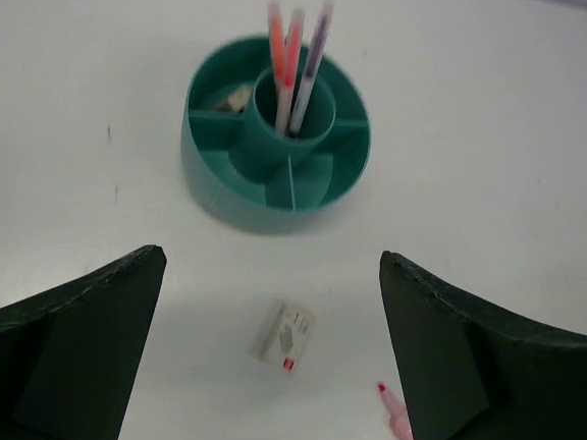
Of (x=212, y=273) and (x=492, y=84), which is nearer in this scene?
(x=212, y=273)

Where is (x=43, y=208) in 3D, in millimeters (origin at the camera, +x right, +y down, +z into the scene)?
(-205, -9, 321)

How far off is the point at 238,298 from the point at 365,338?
12.9 centimetres

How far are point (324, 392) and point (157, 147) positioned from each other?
0.270m

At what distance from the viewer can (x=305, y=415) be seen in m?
0.351

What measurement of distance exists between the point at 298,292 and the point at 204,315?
0.289 feet

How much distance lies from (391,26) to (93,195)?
1.317 feet

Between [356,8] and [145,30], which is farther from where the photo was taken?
[356,8]

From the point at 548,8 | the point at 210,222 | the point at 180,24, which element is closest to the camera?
the point at 210,222

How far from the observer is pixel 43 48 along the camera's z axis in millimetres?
350

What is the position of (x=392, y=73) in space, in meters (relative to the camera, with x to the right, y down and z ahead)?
(0.119, -0.176, 0.479)

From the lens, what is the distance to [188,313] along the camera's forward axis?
1.113ft

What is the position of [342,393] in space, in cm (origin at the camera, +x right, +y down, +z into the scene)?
(4.5, 15.9, 36.7)

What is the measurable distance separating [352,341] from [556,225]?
0.323 metres

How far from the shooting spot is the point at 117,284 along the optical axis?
110 mm

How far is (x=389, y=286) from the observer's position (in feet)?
0.445

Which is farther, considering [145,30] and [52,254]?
[145,30]

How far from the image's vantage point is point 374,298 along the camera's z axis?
1.313 ft

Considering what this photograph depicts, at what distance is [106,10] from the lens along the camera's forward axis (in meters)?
0.378

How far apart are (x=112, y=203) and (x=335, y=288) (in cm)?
21.8

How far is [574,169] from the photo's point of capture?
0.544 m

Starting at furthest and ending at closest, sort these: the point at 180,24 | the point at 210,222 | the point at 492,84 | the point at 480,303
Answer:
the point at 492,84 > the point at 180,24 > the point at 210,222 > the point at 480,303

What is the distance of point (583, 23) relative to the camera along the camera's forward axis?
0.634 meters
